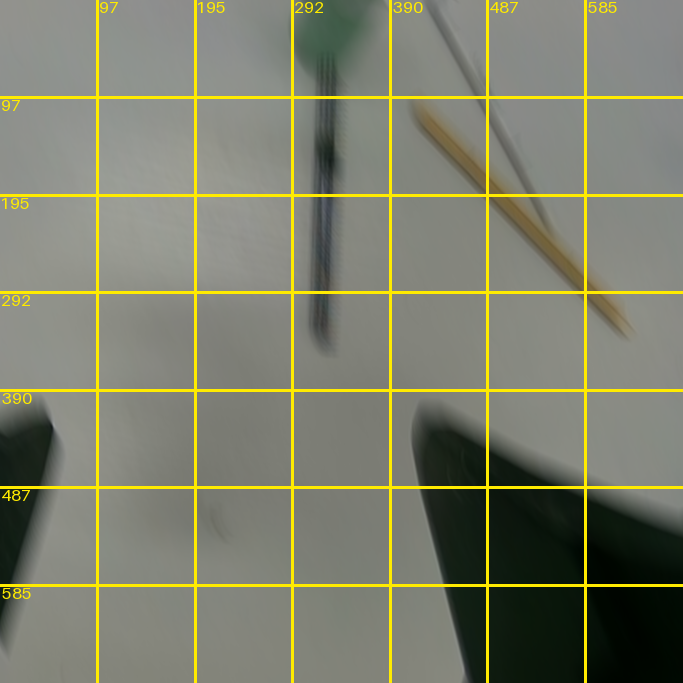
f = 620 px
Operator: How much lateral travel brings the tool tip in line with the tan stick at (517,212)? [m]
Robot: right by 0.132 meters
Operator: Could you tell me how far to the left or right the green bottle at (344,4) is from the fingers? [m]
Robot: right by 0.036 meters
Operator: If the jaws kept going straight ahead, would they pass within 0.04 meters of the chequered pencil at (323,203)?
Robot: nope
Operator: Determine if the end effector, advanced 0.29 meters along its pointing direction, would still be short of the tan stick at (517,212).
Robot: nope
